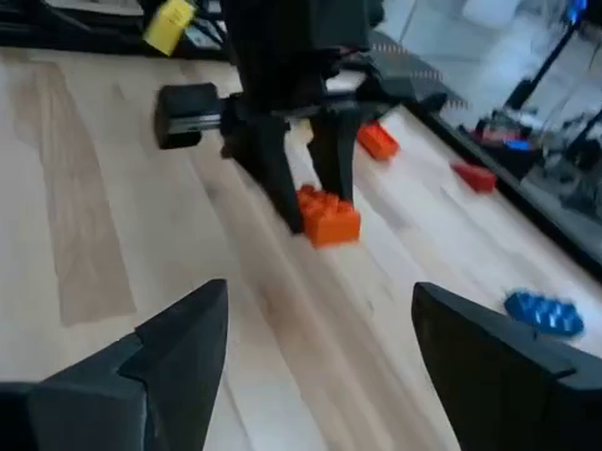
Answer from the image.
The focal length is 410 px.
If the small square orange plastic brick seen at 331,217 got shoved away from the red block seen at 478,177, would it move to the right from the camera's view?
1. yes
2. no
2.
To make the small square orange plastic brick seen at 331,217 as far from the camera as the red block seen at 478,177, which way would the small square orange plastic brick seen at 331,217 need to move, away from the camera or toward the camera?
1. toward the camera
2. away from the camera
2.
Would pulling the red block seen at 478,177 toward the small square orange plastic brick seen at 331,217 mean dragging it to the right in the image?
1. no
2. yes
1.
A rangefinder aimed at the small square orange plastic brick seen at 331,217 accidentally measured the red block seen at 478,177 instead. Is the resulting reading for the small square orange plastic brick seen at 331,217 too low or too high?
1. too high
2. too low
1.
